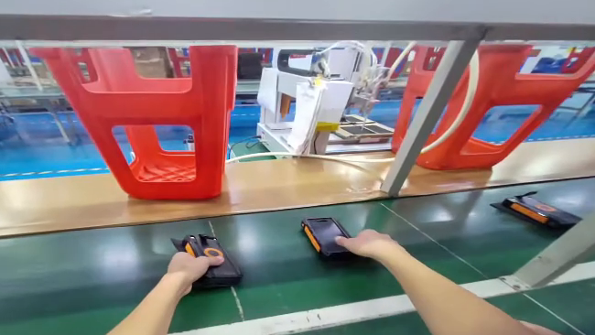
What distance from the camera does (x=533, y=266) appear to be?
609 mm

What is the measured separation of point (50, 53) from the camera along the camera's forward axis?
56.9cm

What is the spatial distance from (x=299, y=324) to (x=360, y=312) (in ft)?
0.38

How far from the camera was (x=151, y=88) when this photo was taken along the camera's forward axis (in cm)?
97.9

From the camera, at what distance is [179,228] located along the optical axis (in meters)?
0.78

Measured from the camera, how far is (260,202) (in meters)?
1.12

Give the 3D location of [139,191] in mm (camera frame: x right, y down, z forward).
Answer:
(-446, 80, 758)

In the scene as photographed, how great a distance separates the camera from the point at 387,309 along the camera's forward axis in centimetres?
48.9

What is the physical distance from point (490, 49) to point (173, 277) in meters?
1.08

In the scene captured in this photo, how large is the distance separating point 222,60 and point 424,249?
731mm

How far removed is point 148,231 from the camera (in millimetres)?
781

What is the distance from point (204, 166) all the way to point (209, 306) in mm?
465

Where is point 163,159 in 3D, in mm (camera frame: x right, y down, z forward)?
(-521, -50, 1093)

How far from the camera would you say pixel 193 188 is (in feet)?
2.54

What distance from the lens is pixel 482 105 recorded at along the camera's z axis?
1.10 metres

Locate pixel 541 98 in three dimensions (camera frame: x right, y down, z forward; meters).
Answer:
(0.697, -0.241, 1.106)
